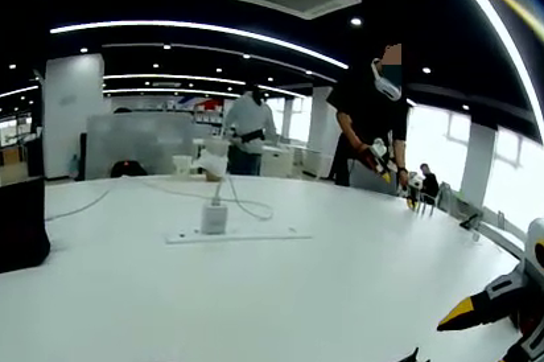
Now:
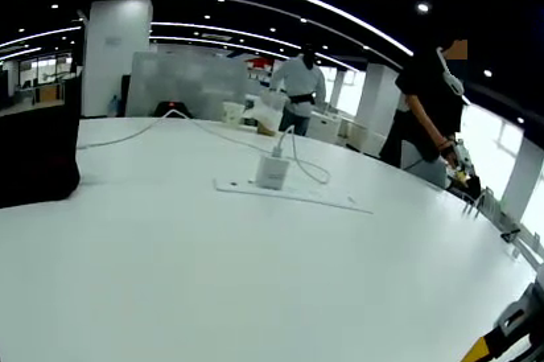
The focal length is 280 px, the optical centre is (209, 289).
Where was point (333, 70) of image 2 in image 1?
[281, 101]
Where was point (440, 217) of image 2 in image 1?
[389, 224]
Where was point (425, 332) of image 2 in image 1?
[367, 331]
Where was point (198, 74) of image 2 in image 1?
[150, 128]
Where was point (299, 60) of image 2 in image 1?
[247, 97]
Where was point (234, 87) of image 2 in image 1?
[183, 138]
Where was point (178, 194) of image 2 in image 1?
[135, 251]
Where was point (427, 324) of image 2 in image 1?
[368, 324]
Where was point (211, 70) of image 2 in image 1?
[162, 123]
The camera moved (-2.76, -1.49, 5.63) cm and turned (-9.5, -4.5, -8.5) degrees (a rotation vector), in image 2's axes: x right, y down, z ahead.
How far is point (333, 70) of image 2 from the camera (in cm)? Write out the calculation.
In image 1: (281, 101)
Lens distortion: too large to triangulate
Depth ≈ 449.5 cm
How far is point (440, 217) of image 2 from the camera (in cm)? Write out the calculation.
In image 1: (389, 224)
Lens distortion: too large to triangulate
Depth ≈ 59.9 cm
